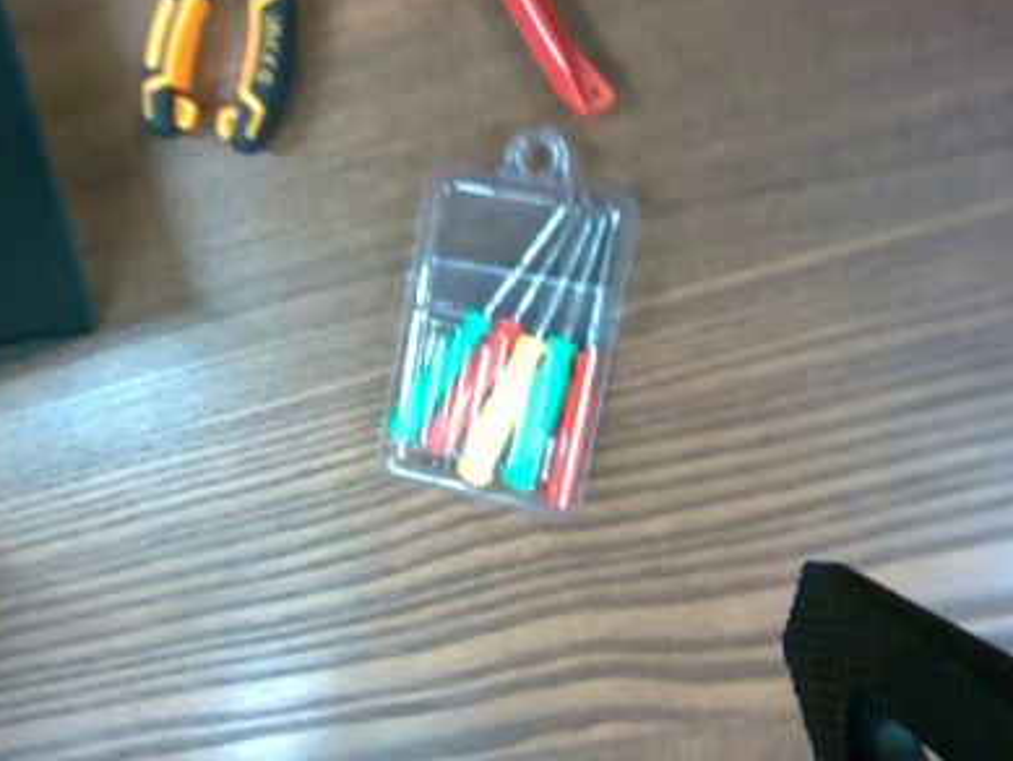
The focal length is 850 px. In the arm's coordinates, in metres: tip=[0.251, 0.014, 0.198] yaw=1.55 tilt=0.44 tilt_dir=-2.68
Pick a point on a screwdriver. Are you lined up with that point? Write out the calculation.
Screwdriver: at (503, 410)
Going straight down, the gripper lands at: (508, 369)
Gap right in the picture ≈ -0.002 m
Gap up in the picture ≈ -0.014 m
Picture right, in the arm's axes = (cos(yaw), sin(yaw)) = (cos(1.55), sin(1.55)) = (0.021, 1.000)
Picture up, in the arm's axes = (-sin(yaw), cos(yaw)) = (-1.000, 0.021)
Move = gap right · picture right + gap up · picture up = -0.002 · (0.021, 1.000) + (-0.014) · (-1.000, 0.021) = (0.014, -0.002) m
Target = tip + move = (0.251, 0.014) + (0.014, -0.002) = (0.265, 0.012) m
Distance to move = √(0.014² + (-0.002)²) = 0.014 m
Lined up (within 0.02 m)? 0.014 < 0.02, so yes
